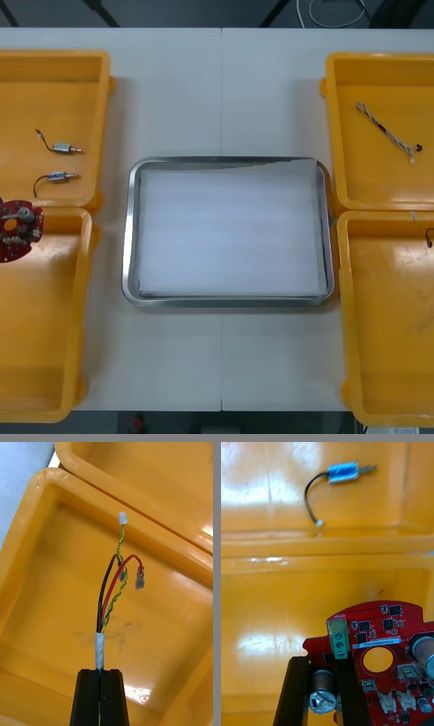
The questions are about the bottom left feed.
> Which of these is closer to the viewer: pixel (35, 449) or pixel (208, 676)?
pixel (35, 449)
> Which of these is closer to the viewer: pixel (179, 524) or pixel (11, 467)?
pixel (179, 524)
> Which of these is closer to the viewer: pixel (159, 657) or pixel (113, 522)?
pixel (113, 522)
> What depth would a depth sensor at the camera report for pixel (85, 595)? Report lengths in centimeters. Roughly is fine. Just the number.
27
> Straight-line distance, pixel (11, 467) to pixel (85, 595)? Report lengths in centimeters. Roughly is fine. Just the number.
19
